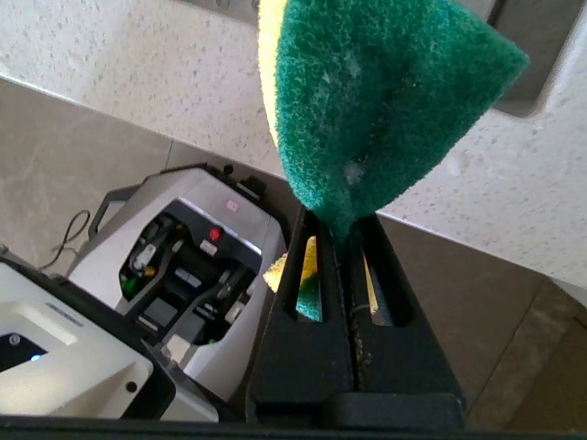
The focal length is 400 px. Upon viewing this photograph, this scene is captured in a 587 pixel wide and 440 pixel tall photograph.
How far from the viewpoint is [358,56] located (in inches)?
3.40

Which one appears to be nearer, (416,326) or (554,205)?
(416,326)

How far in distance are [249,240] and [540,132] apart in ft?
2.84

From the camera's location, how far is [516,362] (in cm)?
142.0

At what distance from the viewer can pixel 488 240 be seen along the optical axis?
31.4 cm

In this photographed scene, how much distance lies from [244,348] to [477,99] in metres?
1.18

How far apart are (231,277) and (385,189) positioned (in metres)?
1.09

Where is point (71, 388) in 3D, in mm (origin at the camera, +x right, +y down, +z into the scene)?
(-160, 122, 282)

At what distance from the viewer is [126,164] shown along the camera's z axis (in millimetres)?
1404

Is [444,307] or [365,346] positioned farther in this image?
[444,307]

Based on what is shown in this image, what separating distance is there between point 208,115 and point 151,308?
2.763 ft

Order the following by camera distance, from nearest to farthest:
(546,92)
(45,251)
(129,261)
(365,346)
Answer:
(365,346) → (546,92) → (129,261) → (45,251)

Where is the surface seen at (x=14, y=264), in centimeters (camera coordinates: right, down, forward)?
(-30.1, 4.9, 42.4)

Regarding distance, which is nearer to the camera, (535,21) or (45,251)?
(535,21)

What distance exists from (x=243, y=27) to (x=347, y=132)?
23.8 centimetres

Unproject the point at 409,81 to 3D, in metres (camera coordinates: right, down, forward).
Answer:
(0.027, -0.032, 0.091)

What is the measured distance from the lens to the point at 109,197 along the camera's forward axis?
44.97 inches

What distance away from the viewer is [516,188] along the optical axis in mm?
301

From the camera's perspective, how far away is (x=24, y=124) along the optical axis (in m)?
1.43

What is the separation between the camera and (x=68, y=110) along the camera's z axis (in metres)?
1.39

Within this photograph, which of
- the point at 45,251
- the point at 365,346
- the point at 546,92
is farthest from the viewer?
the point at 45,251

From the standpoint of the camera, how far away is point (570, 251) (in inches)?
12.07

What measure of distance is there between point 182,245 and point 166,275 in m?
0.10
